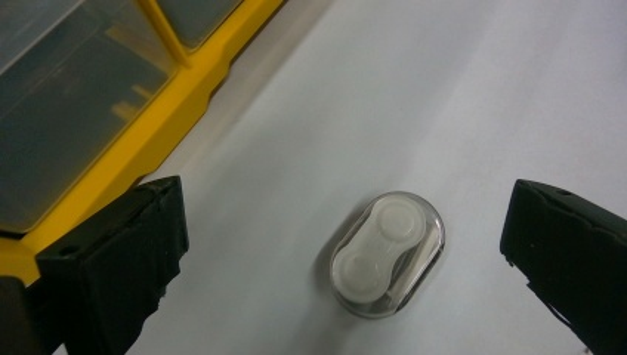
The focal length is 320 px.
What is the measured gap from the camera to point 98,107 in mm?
151

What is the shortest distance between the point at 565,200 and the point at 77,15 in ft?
0.554

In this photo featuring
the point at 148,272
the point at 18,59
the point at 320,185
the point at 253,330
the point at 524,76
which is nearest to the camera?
the point at 148,272

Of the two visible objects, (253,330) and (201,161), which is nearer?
(253,330)

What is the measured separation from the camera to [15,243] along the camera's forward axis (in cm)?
14.3

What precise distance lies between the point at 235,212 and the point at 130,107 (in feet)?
0.254

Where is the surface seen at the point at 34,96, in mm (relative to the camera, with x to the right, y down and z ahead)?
(-109, -32, 125)

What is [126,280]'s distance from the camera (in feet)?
0.208

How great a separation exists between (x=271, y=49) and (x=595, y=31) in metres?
0.215

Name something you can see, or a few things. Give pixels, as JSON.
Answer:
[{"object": "small clear oval case", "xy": [388, 255]}]

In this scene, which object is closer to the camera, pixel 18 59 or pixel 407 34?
pixel 18 59

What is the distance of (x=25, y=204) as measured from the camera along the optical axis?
143mm

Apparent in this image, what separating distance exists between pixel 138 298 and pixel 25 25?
3.90 inches

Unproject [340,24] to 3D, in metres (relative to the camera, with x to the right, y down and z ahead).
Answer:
(0.019, -0.106, 0.222)

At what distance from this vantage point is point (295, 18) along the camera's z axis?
0.225 m

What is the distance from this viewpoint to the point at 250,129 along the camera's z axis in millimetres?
196

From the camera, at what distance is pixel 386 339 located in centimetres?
15.3

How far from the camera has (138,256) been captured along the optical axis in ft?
0.219
